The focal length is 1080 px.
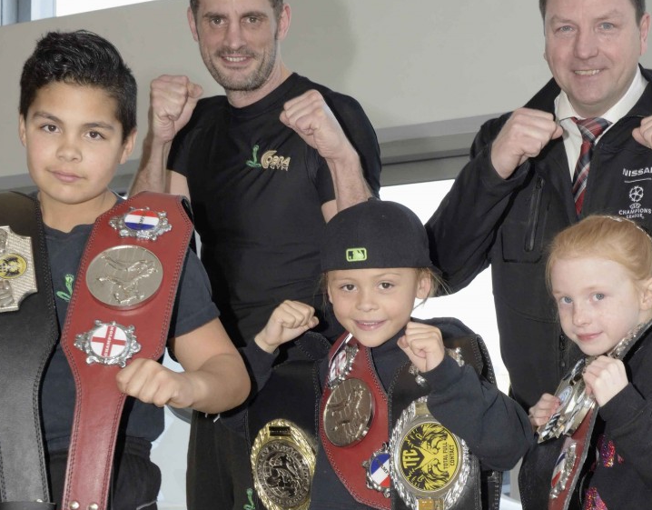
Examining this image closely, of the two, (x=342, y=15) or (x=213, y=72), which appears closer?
(x=213, y=72)

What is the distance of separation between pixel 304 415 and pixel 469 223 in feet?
1.83

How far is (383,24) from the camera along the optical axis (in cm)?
482

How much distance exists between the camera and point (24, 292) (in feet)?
5.82

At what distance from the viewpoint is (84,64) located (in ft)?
6.27

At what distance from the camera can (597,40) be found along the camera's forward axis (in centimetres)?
231

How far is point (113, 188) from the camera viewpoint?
241 inches

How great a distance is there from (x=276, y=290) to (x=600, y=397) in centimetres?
88

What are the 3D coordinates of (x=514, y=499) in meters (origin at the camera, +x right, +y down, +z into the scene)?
(0.67, 0.86, 3.77)

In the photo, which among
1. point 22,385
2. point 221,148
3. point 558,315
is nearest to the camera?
point 22,385

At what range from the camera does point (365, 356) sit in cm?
218

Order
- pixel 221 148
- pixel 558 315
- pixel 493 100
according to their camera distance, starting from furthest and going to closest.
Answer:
pixel 493 100 → pixel 221 148 → pixel 558 315

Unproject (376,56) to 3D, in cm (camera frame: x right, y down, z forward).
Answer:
(23, -88, 484)

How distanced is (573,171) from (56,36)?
1140mm

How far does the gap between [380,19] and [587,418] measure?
327cm

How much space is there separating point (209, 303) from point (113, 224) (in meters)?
0.21

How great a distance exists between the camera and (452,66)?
4.63 metres

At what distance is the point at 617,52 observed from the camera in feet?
7.58

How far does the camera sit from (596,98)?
7.67 ft

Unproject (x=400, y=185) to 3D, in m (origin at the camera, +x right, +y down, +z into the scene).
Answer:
(0.36, -0.34, 5.26)

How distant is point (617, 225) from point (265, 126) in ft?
2.99

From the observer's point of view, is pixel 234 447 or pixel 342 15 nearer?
pixel 234 447

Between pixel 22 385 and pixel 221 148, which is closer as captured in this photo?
pixel 22 385
